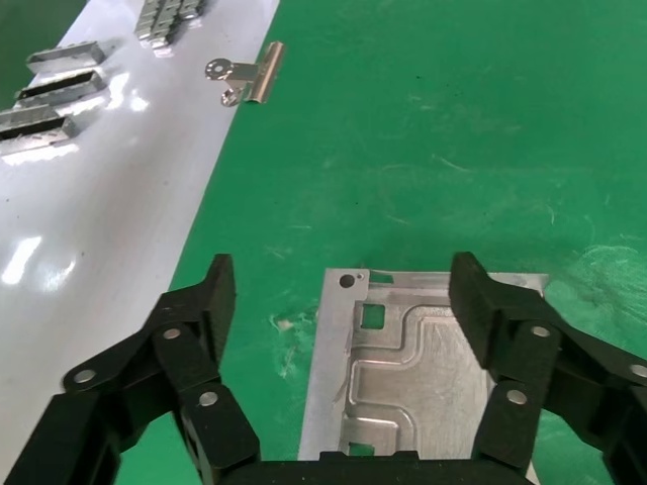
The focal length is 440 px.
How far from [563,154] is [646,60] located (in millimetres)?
103

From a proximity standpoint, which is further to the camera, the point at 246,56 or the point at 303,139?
the point at 246,56

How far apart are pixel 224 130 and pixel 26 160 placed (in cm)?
31.0

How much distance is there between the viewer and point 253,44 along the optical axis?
64.5 cm

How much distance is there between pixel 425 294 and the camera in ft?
0.804

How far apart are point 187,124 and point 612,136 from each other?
0.484m

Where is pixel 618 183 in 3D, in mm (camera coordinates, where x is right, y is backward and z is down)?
(173, -262, -35)

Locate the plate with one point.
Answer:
(418, 375)

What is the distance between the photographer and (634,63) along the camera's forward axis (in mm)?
310

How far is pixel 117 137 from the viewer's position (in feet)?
1.977

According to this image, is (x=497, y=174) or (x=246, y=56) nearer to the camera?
(x=497, y=174)

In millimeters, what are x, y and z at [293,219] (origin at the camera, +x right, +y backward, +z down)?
(-21, -298, -15)

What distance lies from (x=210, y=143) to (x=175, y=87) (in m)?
0.142

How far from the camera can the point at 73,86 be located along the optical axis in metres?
0.659

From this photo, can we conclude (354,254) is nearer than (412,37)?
Yes

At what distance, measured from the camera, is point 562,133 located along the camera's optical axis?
0.291m

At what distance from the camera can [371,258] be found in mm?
270

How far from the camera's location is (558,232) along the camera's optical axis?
0.253 metres
